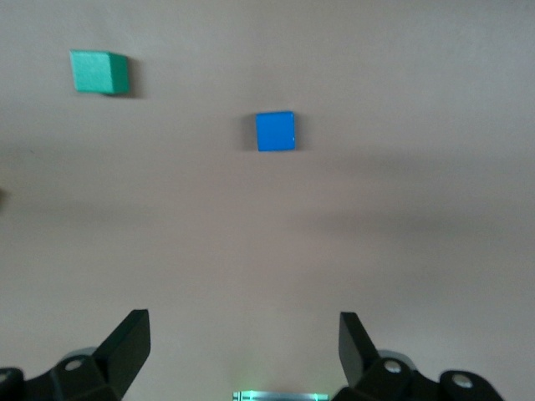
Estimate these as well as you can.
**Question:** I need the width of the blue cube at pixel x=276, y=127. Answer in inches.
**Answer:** 2.0 in

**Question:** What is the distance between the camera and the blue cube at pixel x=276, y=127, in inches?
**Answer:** 16.7 in

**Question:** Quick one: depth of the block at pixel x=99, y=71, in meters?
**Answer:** 0.403 m

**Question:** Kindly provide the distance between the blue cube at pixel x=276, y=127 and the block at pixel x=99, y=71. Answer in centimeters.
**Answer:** 23.4 cm

